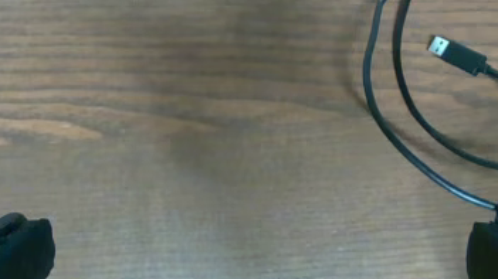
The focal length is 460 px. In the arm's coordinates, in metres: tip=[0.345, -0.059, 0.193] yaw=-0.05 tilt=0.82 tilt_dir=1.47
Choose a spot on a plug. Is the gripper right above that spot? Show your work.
Plug: pixel (453, 50)
Going straight down, the gripper lands at: (245, 250)
Error right in the picture ≈ 0.147 m
Error up in the picture ≈ 0.138 m
Picture right, in the arm's axes = (cos(yaw), sin(yaw)) = (cos(-0.05), sin(-0.05)) = (0.999, -0.050)
Picture up, in the arm's axes = (-sin(yaw), cos(yaw)) = (0.050, 0.999)
Move = error right * picture right + error up * picture up = 0.147 * (0.999, -0.050) + 0.138 * (0.050, 0.999) = (0.154, 0.131) m
Target = tip + move = (0.345, -0.059) + (0.154, 0.131) = (0.499, 0.072) m
Length of the move = sqrt(0.154^2 + 0.131^2) = 0.202 m
Lined up (within 0.02 m)? 0.202 >= 0.02, so no
